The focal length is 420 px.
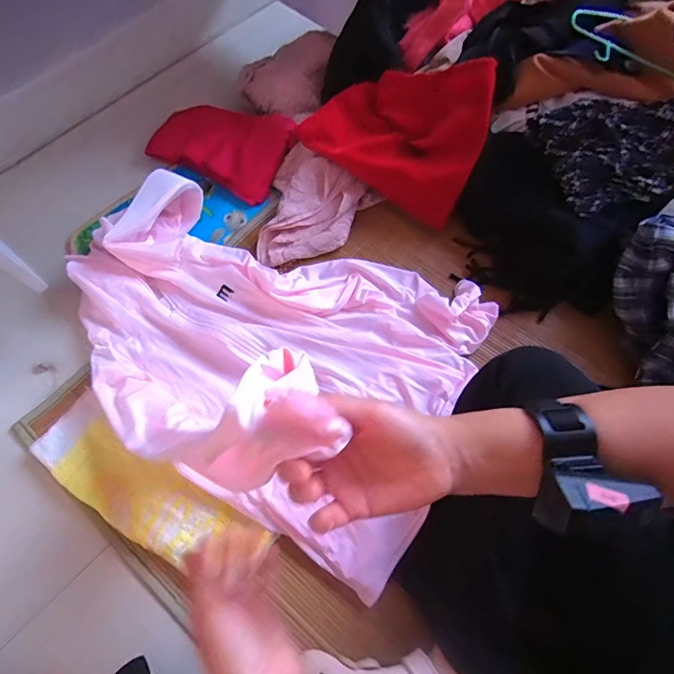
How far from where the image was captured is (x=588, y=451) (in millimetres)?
273

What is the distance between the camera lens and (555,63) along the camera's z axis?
0.606m

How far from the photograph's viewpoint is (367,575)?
0.487m

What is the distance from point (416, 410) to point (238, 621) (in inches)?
13.38

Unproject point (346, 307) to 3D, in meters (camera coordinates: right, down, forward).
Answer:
(0.014, -0.044, 0.624)

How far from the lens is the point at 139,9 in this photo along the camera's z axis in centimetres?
101.4

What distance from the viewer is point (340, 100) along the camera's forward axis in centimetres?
66.9

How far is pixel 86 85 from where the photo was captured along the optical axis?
1142 mm

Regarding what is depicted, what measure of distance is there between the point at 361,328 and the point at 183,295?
10.86 inches

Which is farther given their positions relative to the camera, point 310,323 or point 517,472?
point 310,323

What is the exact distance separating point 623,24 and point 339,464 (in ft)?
2.184

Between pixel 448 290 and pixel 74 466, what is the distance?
0.580 metres

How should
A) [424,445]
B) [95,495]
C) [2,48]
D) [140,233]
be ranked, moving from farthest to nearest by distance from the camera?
[2,48], [140,233], [95,495], [424,445]

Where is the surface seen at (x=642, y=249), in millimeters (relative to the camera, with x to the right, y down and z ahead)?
(391, -112, 534)

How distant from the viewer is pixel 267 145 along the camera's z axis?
2.290ft

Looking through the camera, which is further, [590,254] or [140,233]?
[140,233]

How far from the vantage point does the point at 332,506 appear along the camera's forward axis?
0.286 m

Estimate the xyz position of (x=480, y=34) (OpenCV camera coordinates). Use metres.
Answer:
(0.239, -0.504, 0.695)

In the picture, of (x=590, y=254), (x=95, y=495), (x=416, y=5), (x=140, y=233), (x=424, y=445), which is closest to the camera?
(x=424, y=445)

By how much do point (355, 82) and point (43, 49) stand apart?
0.935 m

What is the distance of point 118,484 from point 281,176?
0.526 m

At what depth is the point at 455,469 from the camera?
286 millimetres

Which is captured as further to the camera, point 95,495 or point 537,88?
point 537,88
